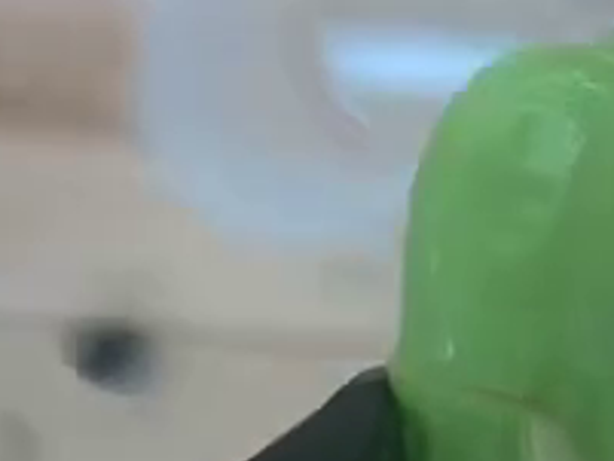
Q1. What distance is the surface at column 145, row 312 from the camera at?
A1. 254mm.

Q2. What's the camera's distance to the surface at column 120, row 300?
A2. 256mm.

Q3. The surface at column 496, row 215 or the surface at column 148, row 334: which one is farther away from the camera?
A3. The surface at column 148, row 334.

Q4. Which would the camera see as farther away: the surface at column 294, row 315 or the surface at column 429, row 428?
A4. The surface at column 294, row 315.

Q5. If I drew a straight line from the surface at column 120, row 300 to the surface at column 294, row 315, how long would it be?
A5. 44mm.

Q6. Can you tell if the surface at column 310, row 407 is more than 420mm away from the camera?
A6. No.

